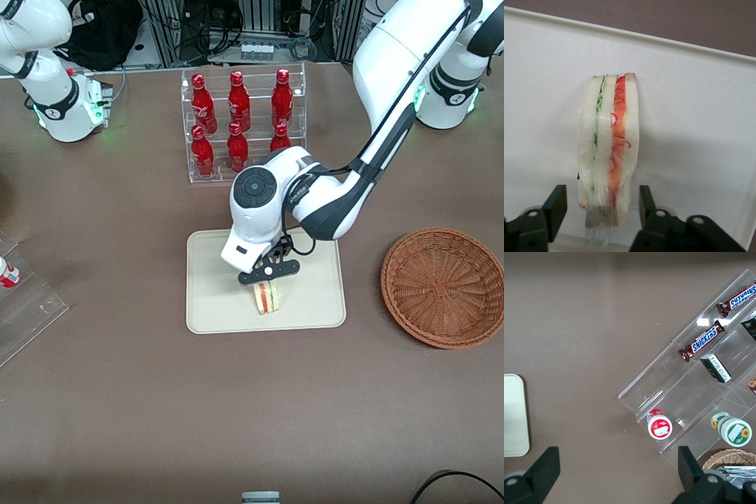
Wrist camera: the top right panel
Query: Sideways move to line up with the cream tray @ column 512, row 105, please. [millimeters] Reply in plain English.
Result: The TCP must translate sideways to align with the cream tray @ column 512, row 105, by 108 millimeters to the left.
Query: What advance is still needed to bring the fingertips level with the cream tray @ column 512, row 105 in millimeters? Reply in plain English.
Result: Counting only the direction the gripper points, the cream tray @ column 512, row 105 is ahead of the jaw tips by 80 millimeters.
